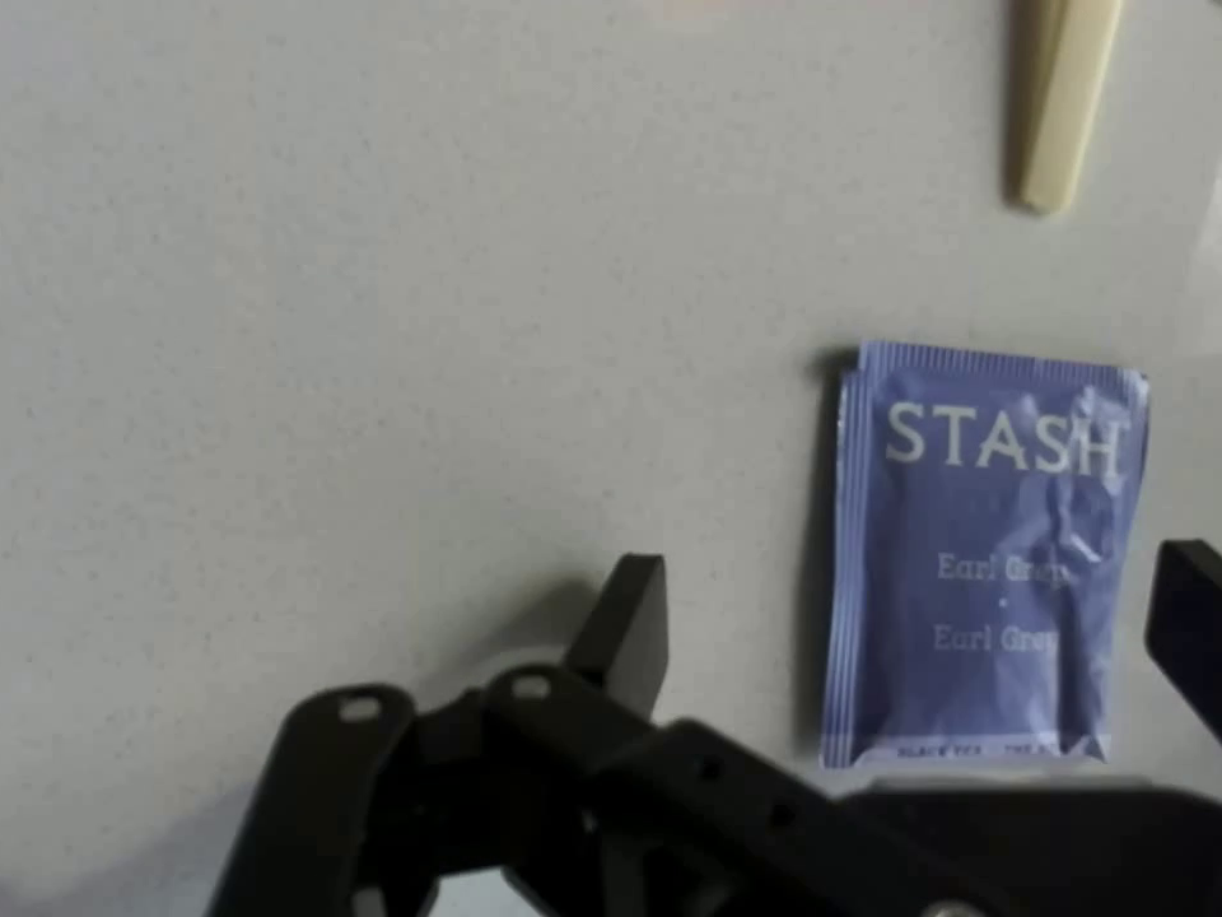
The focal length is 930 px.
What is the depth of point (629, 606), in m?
0.13
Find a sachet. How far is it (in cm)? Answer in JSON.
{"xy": [993, 572], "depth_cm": 17.3}
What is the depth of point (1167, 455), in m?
0.19
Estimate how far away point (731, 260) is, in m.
0.16
